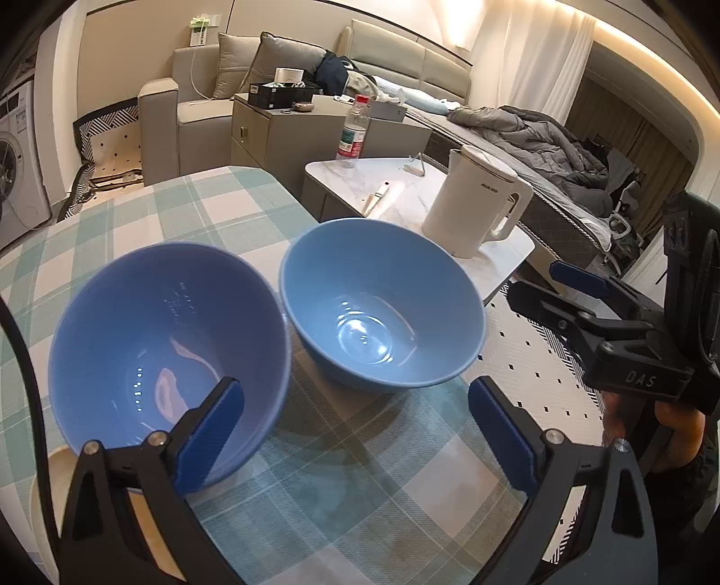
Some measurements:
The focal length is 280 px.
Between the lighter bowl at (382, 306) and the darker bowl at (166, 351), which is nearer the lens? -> The darker bowl
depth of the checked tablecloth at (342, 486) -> About 17.8 centimeters
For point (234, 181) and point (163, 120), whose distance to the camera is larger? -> Point (163, 120)
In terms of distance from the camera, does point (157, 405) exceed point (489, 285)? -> No
